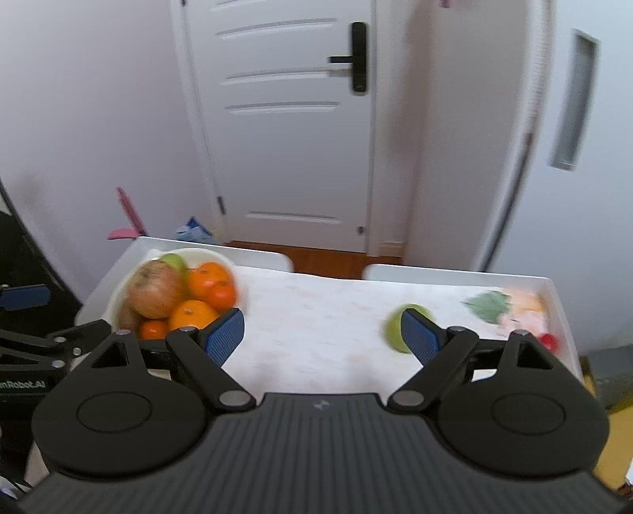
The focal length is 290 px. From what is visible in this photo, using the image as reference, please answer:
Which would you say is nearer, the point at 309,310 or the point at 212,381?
the point at 212,381

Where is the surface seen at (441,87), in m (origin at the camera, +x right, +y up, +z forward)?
(0.333, 0.434, 0.677)

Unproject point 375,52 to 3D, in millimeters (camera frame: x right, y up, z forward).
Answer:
(198, 692, 878)

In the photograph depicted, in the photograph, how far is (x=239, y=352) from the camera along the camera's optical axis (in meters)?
0.321

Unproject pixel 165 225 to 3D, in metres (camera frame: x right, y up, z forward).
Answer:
(-0.661, 0.089, 1.142)

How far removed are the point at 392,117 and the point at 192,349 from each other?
113.3 cm

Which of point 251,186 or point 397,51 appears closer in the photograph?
point 397,51

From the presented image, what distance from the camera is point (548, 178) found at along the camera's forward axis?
1.018ft

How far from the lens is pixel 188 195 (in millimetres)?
1278

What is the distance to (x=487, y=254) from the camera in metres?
0.419

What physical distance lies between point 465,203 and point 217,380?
548mm

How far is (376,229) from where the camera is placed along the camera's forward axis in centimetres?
140.4

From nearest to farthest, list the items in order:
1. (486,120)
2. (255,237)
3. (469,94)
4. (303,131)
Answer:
(486,120)
(469,94)
(303,131)
(255,237)

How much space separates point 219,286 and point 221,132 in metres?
1.092

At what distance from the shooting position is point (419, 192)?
108.3 centimetres

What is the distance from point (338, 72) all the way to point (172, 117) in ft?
2.331

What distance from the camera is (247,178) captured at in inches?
52.93

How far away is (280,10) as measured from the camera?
2.700 ft

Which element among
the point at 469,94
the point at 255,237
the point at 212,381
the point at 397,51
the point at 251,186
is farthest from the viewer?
the point at 255,237

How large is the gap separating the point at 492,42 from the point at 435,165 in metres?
0.494

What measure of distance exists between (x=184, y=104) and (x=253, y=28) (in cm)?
46.5

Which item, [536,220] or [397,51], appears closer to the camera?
[536,220]

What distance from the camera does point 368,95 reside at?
0.998 meters
